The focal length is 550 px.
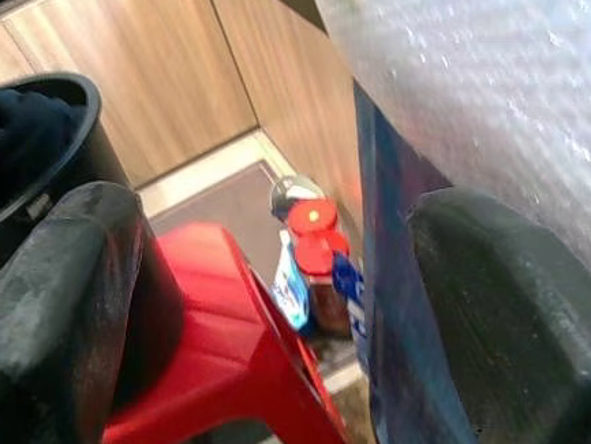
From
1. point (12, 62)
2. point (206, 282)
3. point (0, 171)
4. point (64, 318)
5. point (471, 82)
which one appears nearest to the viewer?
point (64, 318)

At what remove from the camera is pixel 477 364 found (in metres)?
0.080

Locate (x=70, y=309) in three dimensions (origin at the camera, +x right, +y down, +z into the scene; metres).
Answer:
(-0.025, 0.010, 0.061)

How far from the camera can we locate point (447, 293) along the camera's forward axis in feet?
0.294

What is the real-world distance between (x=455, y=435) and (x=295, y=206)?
2.569ft

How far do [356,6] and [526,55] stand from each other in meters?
0.122

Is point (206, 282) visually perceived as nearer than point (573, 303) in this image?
No

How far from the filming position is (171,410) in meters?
0.543

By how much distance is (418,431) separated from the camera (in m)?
0.508

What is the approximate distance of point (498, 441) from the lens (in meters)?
0.076

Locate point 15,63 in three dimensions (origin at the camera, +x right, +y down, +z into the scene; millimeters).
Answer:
(-695, -394, 1298)

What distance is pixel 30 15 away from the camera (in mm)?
1248

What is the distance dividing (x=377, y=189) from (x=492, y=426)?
14.46 inches

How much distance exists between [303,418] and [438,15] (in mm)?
520

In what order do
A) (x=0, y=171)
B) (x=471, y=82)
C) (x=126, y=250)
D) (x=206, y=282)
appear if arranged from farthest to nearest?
(x=206, y=282) → (x=0, y=171) → (x=471, y=82) → (x=126, y=250)

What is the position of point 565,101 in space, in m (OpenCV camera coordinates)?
(0.068, -0.031, 0.145)

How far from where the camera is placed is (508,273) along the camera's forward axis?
7.1 centimetres

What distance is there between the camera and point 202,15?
1.354 meters

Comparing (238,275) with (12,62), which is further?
(12,62)

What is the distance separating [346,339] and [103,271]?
0.992m

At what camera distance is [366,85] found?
0.317 meters

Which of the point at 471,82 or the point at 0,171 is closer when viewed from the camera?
the point at 471,82
